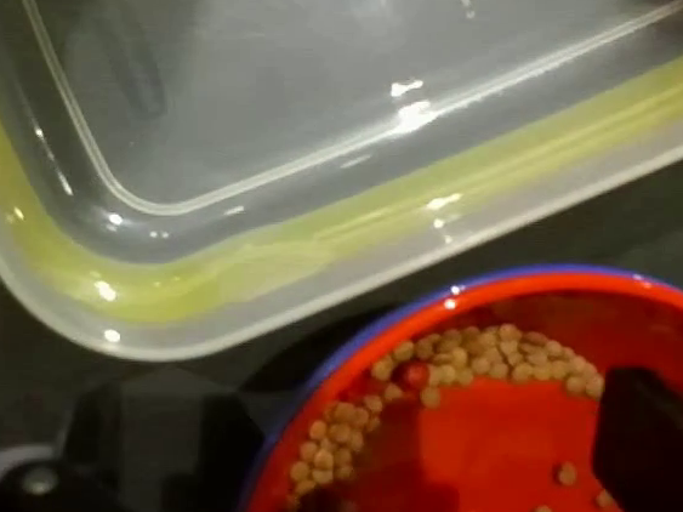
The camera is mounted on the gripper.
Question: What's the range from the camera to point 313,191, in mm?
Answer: 219 millimeters

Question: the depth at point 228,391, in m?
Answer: 0.226 meters

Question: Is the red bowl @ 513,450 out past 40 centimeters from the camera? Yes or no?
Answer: no

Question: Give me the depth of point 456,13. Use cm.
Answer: 22.5 centimeters

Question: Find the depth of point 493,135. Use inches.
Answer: 9.0 inches

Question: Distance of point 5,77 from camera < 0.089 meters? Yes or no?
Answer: no

